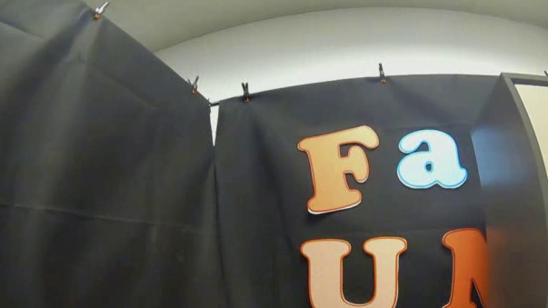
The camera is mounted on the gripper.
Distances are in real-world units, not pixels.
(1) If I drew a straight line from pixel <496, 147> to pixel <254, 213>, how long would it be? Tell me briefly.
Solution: 75.2cm or so.
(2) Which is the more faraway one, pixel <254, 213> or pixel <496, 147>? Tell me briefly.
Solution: Pixel <254, 213> is deeper.
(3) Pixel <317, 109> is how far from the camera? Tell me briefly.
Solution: Somewhere near 111.5cm.
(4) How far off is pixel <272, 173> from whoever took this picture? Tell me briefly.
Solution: About 101.7cm.
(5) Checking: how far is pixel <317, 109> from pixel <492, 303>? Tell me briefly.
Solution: Approximately 94.4cm.
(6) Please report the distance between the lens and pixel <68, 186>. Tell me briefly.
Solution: Roughly 46.9cm from the viewpoint.
